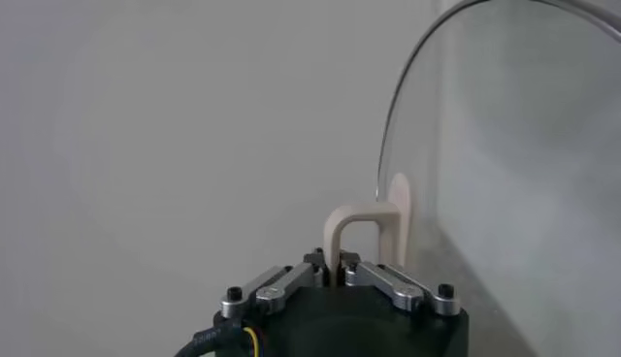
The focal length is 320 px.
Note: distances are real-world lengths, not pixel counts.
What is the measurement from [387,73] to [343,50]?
0.271ft

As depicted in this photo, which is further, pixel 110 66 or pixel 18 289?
pixel 18 289

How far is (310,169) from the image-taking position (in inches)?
22.72

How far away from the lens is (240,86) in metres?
0.529

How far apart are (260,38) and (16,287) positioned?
0.692 meters

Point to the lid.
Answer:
(506,146)

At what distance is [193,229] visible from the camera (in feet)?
1.996

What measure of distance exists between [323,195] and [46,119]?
49.8cm

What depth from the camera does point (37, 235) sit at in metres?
0.606

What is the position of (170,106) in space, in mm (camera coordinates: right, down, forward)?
(-242, -127, 536)

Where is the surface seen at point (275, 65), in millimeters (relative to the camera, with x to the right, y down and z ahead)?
(-63, -189, 520)

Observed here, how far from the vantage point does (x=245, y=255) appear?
2.063 feet

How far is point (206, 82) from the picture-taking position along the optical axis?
20.69 inches

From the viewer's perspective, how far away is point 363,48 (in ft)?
1.689

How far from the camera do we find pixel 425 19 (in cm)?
50.3

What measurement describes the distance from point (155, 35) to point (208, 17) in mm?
89

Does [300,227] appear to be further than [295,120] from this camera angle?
Yes

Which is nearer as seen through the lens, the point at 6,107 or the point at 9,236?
the point at 6,107
